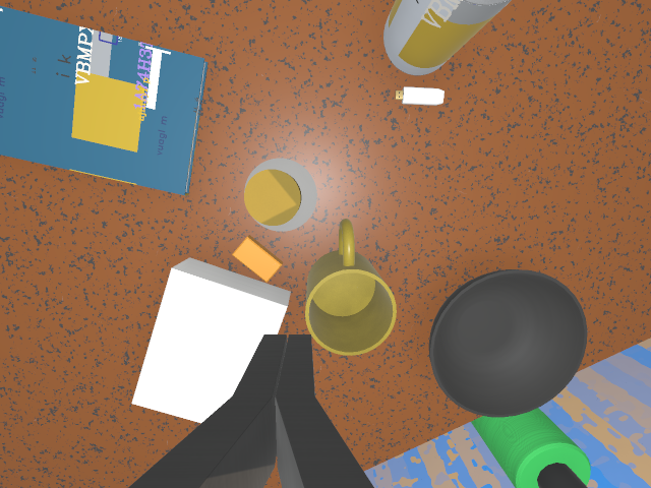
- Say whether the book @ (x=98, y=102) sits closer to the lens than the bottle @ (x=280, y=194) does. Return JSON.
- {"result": false}
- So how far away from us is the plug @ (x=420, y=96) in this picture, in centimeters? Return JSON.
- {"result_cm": 28.8}
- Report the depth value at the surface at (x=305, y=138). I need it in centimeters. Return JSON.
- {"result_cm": 29.7}
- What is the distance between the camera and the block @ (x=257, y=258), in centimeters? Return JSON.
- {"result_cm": 30.3}
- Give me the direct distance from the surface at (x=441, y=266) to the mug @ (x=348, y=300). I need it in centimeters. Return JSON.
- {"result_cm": 10.5}
